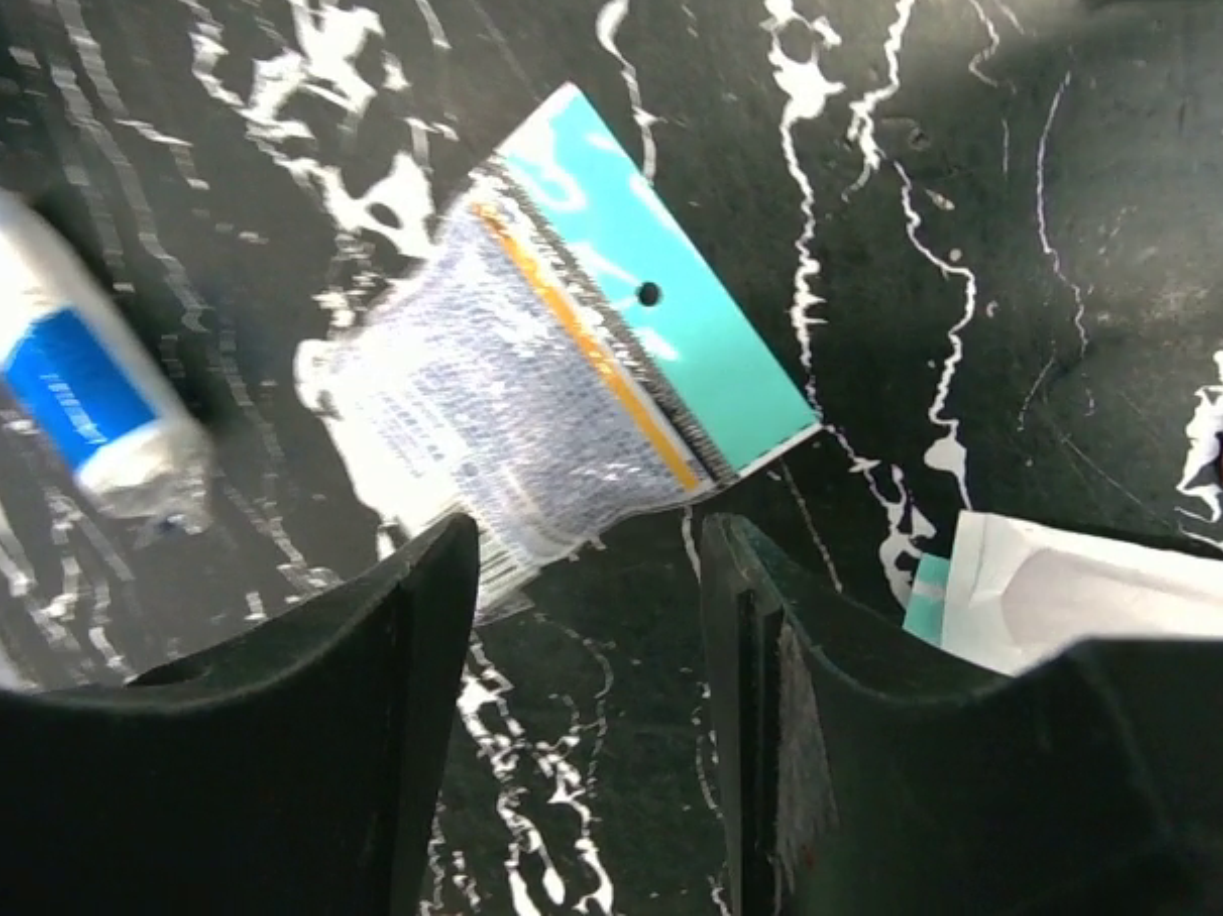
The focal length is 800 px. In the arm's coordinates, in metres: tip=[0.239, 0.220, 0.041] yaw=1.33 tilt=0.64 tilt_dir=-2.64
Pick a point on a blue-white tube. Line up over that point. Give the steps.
Blue-white tube: at (61, 350)
Spot straight below the gripper: (631, 485)
Offset right in the picture: about -0.150 m
Offset up in the picture: about 0.014 m
Picture right, in the arm's axes = (cos(yaw), sin(yaw)) = (cos(1.33), sin(1.33)) = (0.238, 0.971)
Picture up, in the arm's axes = (-sin(yaw), cos(yaw)) = (-0.971, 0.238)
Move = offset right * picture right + offset up * picture up = -0.150 * (0.238, 0.971) + 0.014 * (-0.971, 0.238) = (-0.049, -0.142) m
Goal = tip + move = (0.239, 0.220) + (-0.049, -0.142) = (0.190, 0.078) m
Length of the move = sqrt((-0.049)^2 + (-0.142)^2) = 0.150 m
Lined up already (within 0.02 m)? 0.150 >= 0.02, so no
